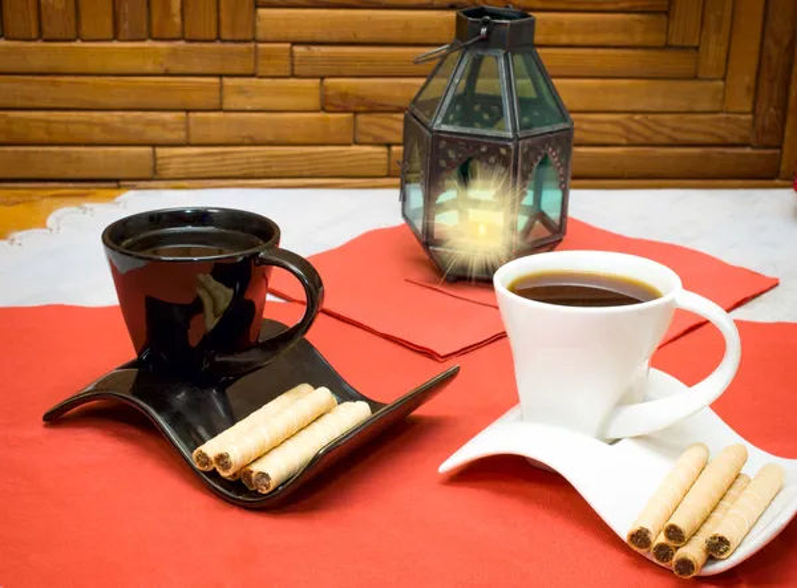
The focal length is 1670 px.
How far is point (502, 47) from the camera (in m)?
1.074
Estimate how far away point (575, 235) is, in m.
1.233
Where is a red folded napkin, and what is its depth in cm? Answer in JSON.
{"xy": [454, 327], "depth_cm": 102.0}
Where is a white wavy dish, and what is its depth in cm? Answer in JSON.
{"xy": [632, 465], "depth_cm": 78.1}
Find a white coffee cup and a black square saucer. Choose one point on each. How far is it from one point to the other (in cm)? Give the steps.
White coffee cup: at (602, 347), depth: about 77.4 cm
Black square saucer: at (242, 400), depth: about 84.4 cm
Offset across the image: about 17.6 cm
Depth offset = 84.4 - 77.4 = 7.0 cm
Distance = sqrt(offset across the image^2 + depth offset^2) = sqrt(17.6^2 + 7.0^2) = 18.9 cm
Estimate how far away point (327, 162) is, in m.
1.453
